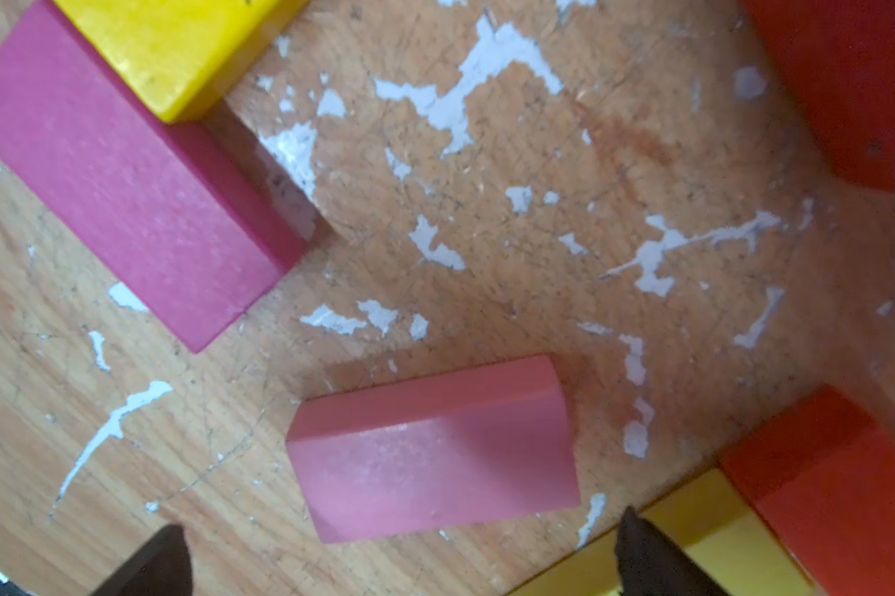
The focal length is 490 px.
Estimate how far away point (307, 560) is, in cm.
13.5
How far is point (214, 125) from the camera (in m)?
0.100
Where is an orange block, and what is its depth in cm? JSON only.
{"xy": [820, 471], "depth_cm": 9.9}
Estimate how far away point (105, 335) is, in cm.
11.8
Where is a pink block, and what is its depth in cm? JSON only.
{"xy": [148, 191], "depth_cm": 9.0}
